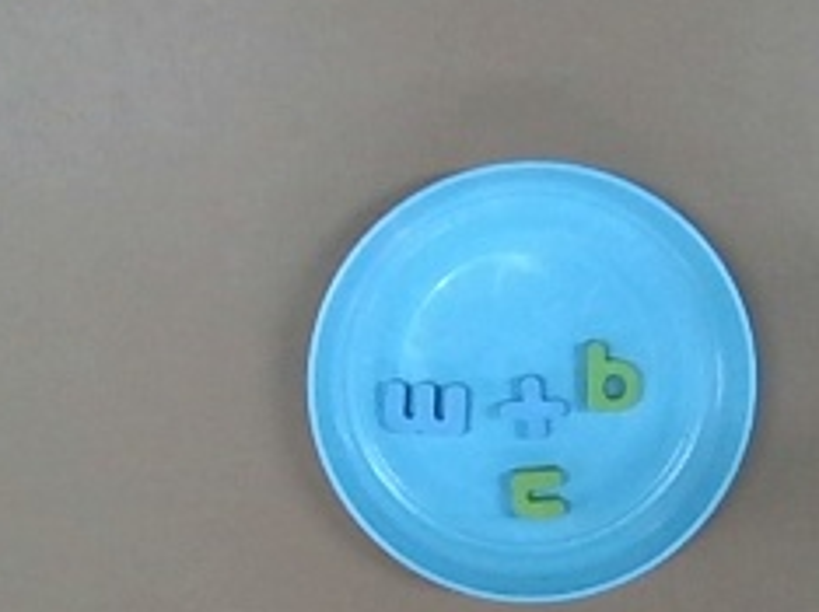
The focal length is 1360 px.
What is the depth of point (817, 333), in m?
0.629
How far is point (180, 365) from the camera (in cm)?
63.0
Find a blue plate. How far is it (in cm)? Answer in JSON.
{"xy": [530, 351], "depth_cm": 62.3}
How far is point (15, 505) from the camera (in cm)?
63.9
